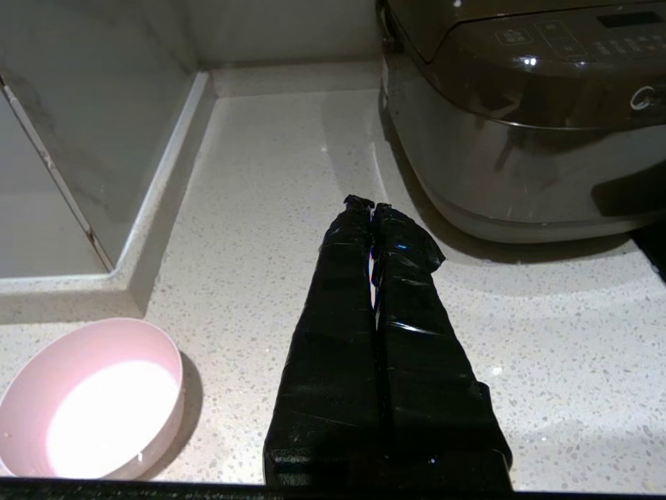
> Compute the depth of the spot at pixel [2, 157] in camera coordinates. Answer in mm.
265
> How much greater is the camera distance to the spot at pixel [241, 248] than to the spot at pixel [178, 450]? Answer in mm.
130
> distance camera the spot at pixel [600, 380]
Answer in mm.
329
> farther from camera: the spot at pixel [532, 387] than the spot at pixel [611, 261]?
Nope.
